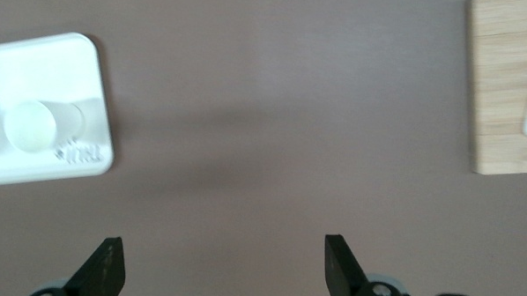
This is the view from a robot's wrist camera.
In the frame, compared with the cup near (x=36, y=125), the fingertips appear lower.
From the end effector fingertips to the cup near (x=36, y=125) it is 41.7 cm.
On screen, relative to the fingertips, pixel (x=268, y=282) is lower.
